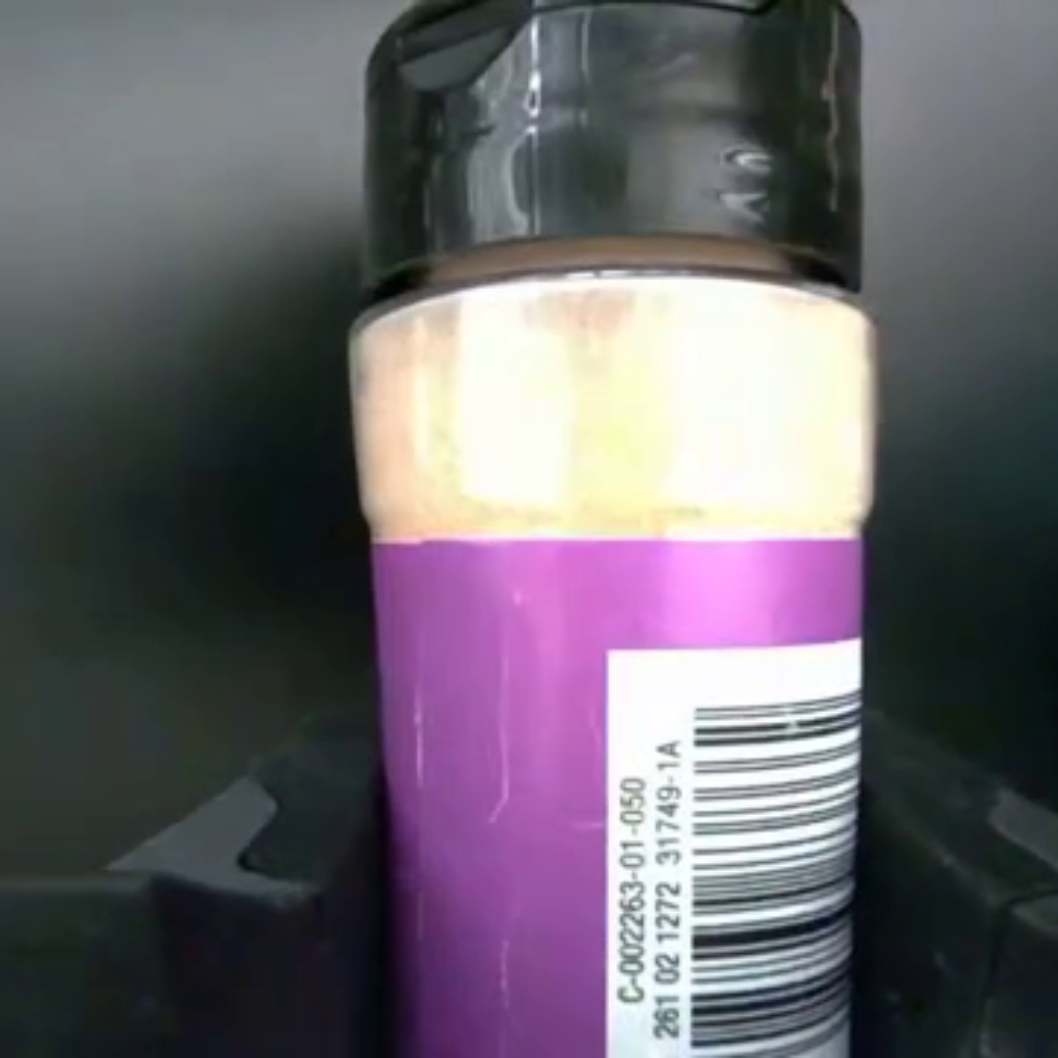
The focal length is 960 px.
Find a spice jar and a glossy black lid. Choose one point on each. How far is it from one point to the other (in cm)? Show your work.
Spice jar: pixel (615, 333), depth ≈ 6.9 cm
Glossy black lid: pixel (583, 119), depth ≈ 7.0 cm
Gap in the image plane ≈ 1.6 cm
Depth gap = 7.0 - 6.9 = 0.1 cm
Total distance = sqrt(gap in the image plane^2 + depth gap^2) = sqrt(1.6^2 + 0.1^2) = 1.6 cm
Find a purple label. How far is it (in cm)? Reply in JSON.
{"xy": [509, 615], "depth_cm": 7.3}
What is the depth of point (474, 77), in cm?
7.3
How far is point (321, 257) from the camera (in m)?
0.14
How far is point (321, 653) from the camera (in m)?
0.15
